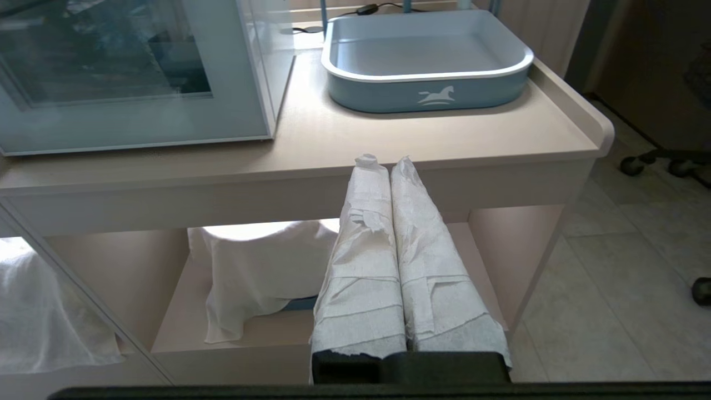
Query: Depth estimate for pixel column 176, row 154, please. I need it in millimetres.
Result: Close to 512 mm.
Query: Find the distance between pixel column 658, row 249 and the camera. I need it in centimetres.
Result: Around 146.0 cm.
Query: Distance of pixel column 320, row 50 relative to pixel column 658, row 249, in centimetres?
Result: Around 157.3 cm, point to point.
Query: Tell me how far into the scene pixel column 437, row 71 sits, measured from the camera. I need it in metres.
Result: Roughly 0.684 m from the viewpoint.
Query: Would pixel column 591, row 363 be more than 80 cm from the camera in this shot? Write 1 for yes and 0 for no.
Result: 1
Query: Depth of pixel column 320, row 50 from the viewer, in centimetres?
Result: Its depth is about 78.1 cm.
